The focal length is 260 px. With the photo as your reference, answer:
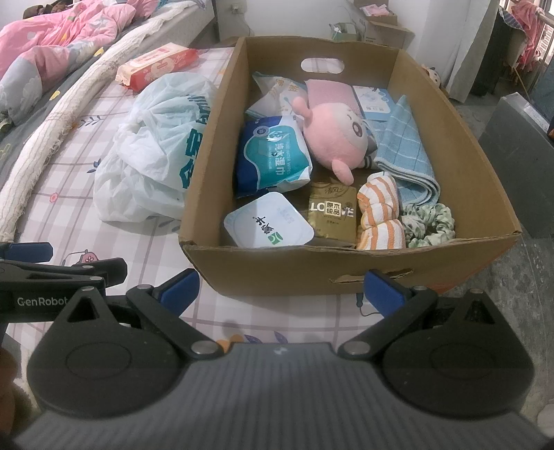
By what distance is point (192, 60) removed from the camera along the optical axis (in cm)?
53.3

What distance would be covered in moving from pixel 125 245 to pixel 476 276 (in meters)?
1.043

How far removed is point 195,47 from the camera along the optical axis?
123.6 cm

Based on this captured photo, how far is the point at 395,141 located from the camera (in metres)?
0.315

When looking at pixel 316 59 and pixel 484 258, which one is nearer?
pixel 484 258

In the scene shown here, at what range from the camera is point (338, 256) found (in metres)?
0.162

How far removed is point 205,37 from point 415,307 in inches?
73.79

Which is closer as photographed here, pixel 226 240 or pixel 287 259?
pixel 287 259

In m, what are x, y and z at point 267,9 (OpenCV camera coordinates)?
(-0.102, -1.474, 1.453)

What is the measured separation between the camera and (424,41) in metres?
1.079

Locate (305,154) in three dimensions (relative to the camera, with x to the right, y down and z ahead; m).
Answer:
(0.028, -0.065, 0.283)

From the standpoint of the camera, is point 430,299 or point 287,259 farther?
point 287,259

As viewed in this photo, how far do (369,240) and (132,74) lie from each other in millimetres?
566

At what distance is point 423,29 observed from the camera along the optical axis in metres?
1.022

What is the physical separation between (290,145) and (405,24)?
5.375 feet

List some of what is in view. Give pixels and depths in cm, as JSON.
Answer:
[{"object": "cardboard box", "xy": [346, 270], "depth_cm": 18.4}]

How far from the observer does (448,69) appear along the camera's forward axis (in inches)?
45.68

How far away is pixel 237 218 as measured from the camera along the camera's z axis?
8.96 inches
